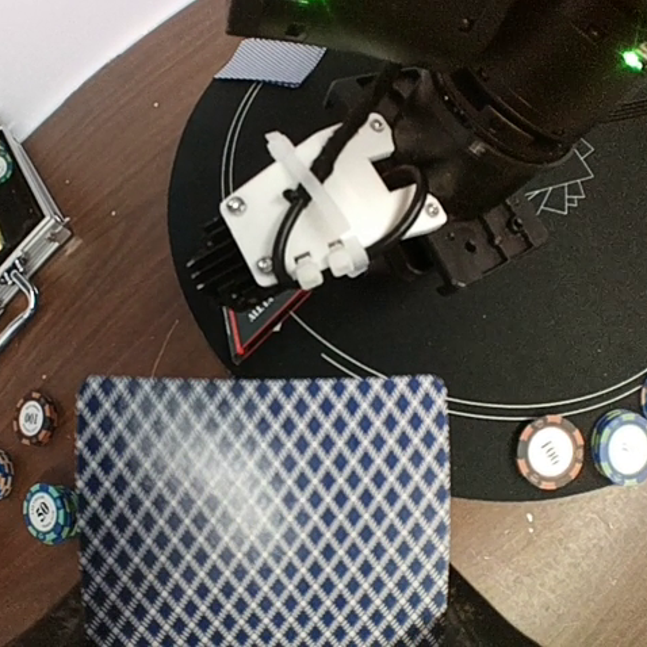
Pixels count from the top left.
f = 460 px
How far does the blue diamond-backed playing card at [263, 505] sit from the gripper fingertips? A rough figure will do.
It's 4 centimetres.

